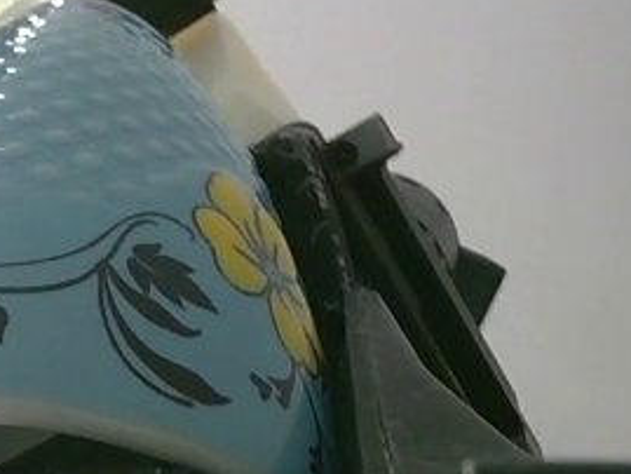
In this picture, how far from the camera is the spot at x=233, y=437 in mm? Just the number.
91
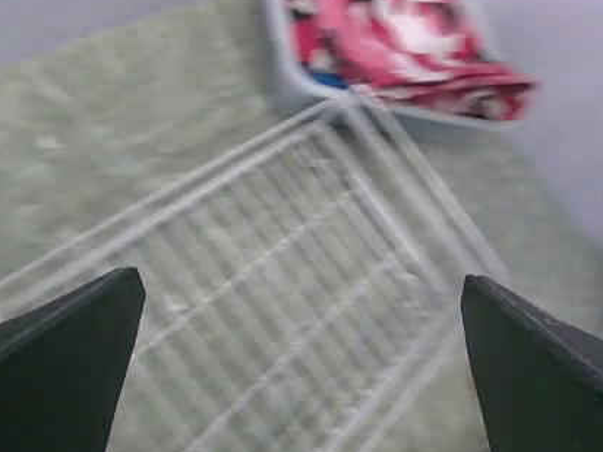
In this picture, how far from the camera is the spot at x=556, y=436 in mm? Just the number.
88
